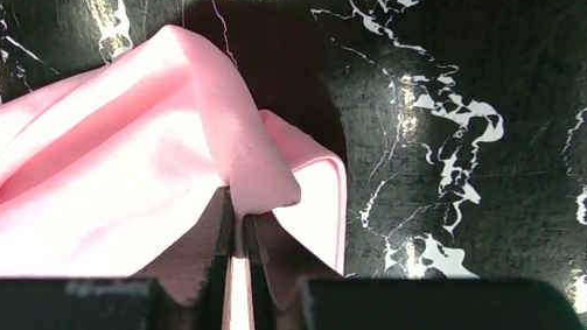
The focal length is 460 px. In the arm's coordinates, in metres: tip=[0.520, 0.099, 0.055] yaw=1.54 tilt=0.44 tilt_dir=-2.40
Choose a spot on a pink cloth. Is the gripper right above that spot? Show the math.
Pink cloth: at (82, 176)
Going straight down, the gripper lands at: (273, 131)
Gap right in the picture ~ -0.077 m
Gap up in the picture ~ -0.022 m
Picture right, in the arm's axes = (cos(yaw), sin(yaw)) = (cos(1.54), sin(1.54)) = (0.031, 1.000)
Picture up, in the arm's axes = (-sin(yaw), cos(yaw)) = (-1.000, 0.031)
Move = gap right * picture right + gap up * picture up = -0.077 * (0.031, 1.000) + (-0.022) * (-1.000, 0.031) = (0.020, -0.078) m
Goal = tip + move = (0.520, 0.099) + (0.020, -0.078) = (0.540, 0.021) m
Length of the move = sqrt(0.020**2 + (-0.078)**2) = 0.081 m
Lined up (within 0.02 m)? 0.081 >= 0.02, so no
